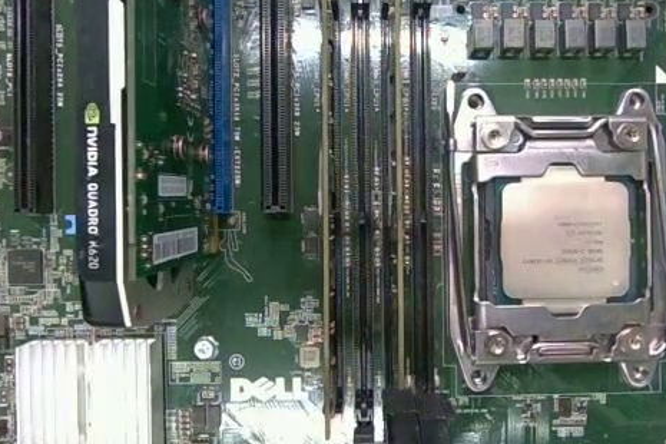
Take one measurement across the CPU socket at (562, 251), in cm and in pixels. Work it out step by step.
True size ≈ 8.3 cm
Edges: (562, 116), (562, 361)
Apparent size = 361 - 116 = 245 px
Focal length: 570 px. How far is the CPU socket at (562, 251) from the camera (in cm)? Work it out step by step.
Depth = focal length * true size / apparent size = 570 * 8.3 / 245 = 19.3 cm
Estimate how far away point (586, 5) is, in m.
0.20
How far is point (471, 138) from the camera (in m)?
0.19
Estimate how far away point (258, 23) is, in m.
0.19
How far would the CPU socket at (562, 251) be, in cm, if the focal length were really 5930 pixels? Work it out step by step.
Depth = focal length * true size / apparent size = 5930 * 8.3 / 245 = 200.9 cm
